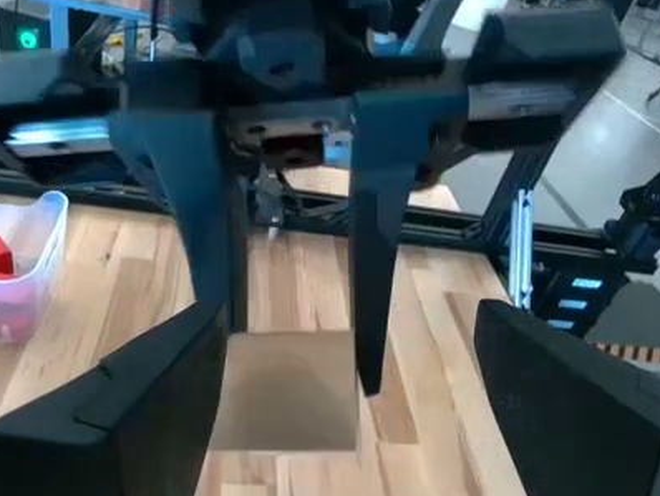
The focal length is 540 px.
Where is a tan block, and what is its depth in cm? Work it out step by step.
Position in the image: (282, 402)
Edges: (284, 332), (284, 452)
Apparent size = 452 - 332 = 120 px
Actual size ≈ 2.6 cm
Depth = focal length × actual size / apparent size = 540 × 2.6 / 120 = 11.7 cm
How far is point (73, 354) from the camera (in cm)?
47.8
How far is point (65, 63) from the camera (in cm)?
15.3
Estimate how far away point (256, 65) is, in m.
0.143
